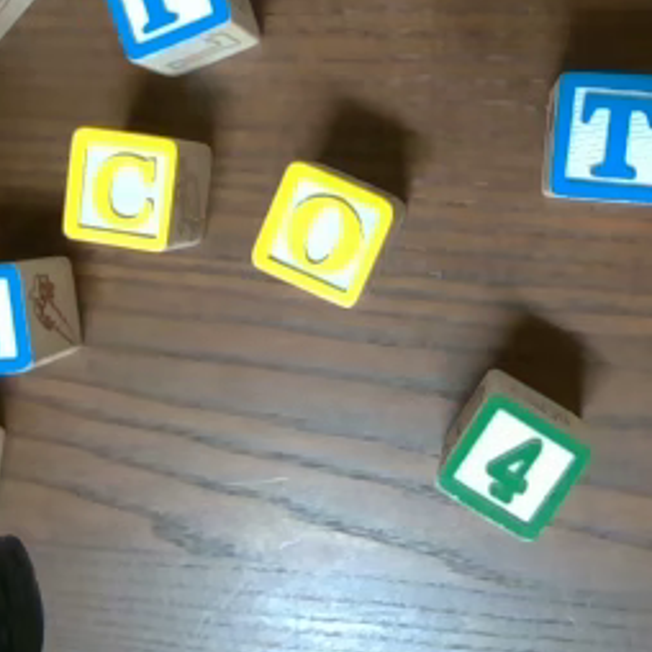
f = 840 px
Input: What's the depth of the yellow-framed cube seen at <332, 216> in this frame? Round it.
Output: 8 inches
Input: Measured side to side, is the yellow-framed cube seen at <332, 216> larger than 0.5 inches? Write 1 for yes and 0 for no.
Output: 1
